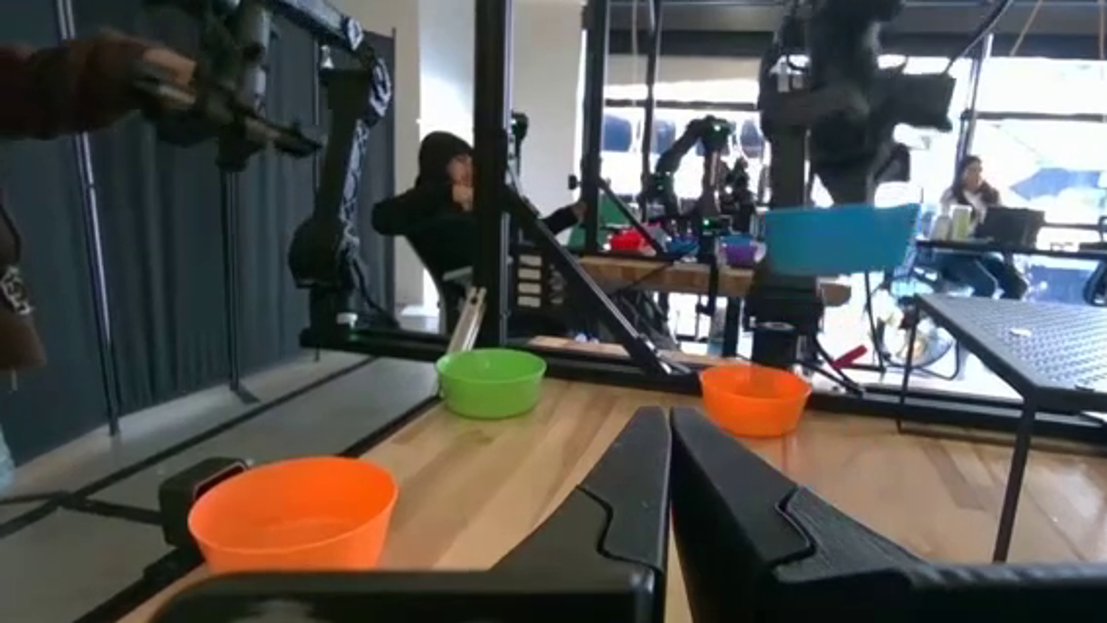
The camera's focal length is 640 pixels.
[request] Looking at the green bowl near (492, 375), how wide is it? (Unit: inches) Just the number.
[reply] 4.2
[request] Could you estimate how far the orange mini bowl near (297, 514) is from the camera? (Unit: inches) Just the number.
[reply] 17.2
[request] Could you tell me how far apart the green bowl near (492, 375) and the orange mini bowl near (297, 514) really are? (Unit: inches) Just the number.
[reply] 12.2
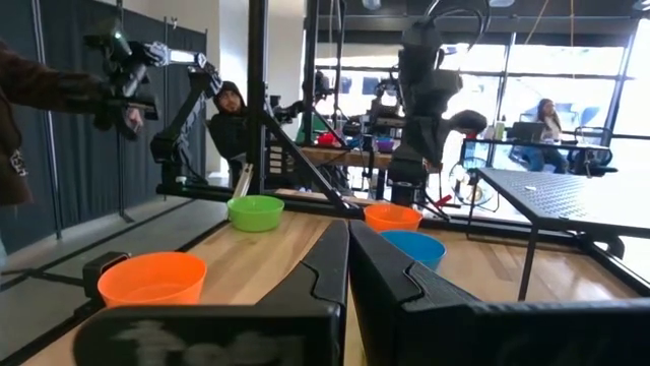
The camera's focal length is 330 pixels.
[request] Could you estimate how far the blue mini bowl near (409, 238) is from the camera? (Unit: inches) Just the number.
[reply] 22.2
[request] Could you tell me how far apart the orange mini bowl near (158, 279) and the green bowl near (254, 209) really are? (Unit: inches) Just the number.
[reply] 12.1
